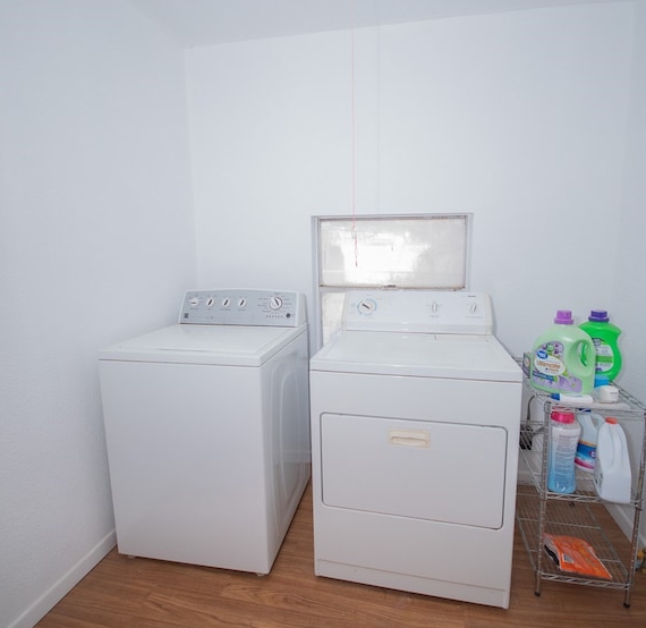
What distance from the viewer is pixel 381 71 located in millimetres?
1900

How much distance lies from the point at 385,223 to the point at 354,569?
1608 mm

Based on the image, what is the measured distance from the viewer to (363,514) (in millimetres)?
1371

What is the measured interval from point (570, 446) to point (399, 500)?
67cm

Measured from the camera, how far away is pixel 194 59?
6.94ft

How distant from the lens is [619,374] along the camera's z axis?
1724 millimetres

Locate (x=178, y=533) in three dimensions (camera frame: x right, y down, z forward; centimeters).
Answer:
(-57, 88, 153)

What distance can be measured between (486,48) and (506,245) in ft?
3.01

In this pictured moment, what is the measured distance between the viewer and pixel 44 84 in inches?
54.0

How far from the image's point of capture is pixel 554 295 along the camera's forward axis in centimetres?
184

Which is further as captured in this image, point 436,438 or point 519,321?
point 519,321

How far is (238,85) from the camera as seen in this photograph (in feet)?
6.80

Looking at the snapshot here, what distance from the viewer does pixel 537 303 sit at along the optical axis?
1.86 metres

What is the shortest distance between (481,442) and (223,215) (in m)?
1.75

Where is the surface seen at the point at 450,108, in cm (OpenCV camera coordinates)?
(62, -99, 185)

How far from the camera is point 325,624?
1288 mm

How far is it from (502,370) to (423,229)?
3.43ft

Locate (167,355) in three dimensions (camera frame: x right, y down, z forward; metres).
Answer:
(-0.57, 0.15, 1.42)

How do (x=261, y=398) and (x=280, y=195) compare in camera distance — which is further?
(x=280, y=195)

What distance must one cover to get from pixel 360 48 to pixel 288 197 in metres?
0.80

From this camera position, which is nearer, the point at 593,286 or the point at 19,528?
the point at 19,528
